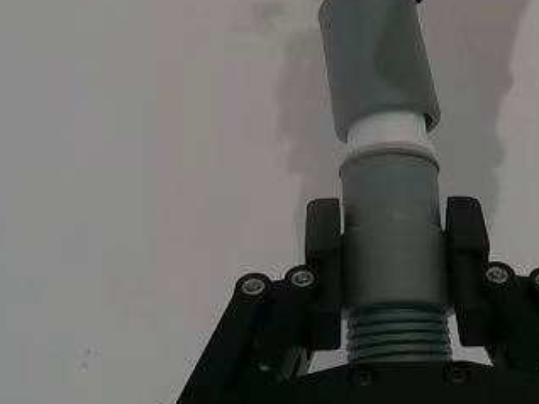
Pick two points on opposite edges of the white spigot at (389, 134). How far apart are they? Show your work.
True size ≈ 2.0 cm
Endpoints: (348, 134), (426, 134)
Size in pixels = 426 - 348 = 78 px
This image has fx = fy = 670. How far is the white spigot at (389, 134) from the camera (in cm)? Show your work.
Depth = focal length · true size / size in pixels = 670 · 2.0 / 78 = 17.2 cm
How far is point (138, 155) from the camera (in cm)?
29.9
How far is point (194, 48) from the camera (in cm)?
32.2
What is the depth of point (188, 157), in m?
0.293
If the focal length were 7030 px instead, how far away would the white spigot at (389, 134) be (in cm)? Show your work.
Depth = focal length · true size / size in pixels = 7030 · 2.0 / 78 = 180.3 cm
